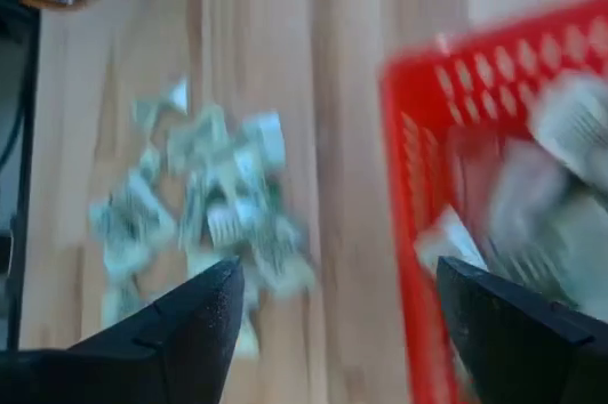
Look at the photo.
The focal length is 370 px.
how far the red basket @ <470, 86> from gripper fingers
[centimeters] Tell me briefly.
Answer:
Roughly 9.4 centimetres.
